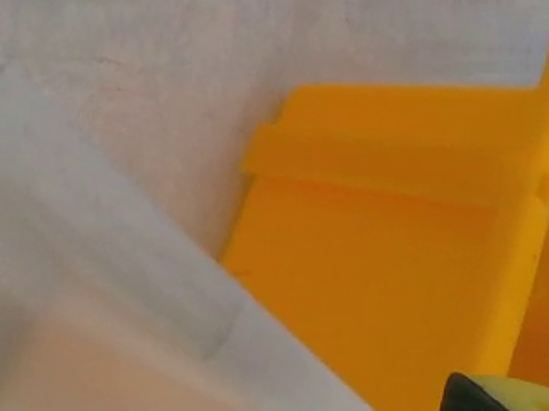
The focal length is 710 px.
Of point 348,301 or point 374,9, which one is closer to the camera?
point 348,301

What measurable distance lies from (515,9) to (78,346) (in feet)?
0.780

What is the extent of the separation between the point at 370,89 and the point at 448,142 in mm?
34

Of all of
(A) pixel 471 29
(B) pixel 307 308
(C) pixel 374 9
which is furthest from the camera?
(A) pixel 471 29

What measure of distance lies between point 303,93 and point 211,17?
0.115 ft

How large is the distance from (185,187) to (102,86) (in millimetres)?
36

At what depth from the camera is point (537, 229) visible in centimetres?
14.0

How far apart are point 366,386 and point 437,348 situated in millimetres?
16

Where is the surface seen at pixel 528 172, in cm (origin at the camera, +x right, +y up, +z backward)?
(4.6, 0.6, -13.9)

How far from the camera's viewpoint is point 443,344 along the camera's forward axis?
0.138 m

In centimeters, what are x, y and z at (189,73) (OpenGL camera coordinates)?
(-2.2, 3.4, -17.9)

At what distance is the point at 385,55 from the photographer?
241 mm

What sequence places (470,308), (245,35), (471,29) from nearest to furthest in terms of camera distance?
(470,308)
(245,35)
(471,29)

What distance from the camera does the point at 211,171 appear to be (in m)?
0.189

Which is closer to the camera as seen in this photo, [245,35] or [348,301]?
[348,301]

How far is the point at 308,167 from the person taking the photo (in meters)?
0.178

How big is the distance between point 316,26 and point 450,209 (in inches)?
3.45

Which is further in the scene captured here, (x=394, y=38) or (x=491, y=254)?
(x=394, y=38)

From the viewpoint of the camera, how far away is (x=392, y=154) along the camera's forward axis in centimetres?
16.1

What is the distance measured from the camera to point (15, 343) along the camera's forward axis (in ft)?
0.472

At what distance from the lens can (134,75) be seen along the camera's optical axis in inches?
6.57

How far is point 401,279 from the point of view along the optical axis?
150mm

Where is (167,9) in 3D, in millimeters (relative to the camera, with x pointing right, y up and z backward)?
(-26, 48, -172)
